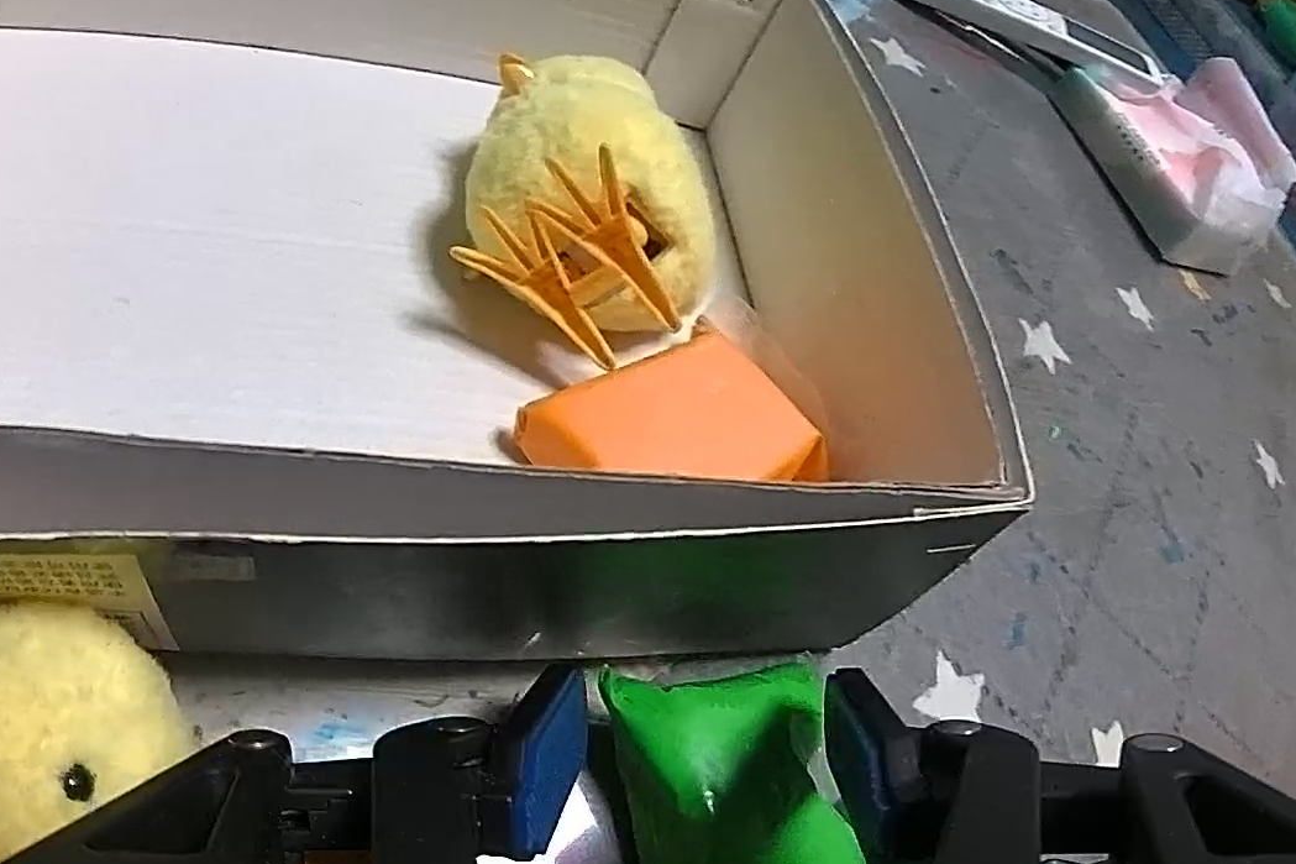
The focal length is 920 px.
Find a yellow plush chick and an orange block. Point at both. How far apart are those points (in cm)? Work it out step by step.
Yellow plush chick: at (562, 106), depth ~ 18.8 cm
Orange block: at (692, 407), depth ~ 19.9 cm
Difference in the image plane ~ 7.1 cm
Depth difference = 19.9 - 18.8 = 1.1 cm
Distance = sqrt(difference in the image plane**2 + depth difference**2) = sqrt(7.1**2 + 1.1**2) = 7.2 cm
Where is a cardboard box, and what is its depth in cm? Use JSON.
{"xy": [95, 134], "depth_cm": 19.1}
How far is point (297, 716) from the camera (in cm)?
15.6
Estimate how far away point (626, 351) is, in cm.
22.0
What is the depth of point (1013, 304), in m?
0.323
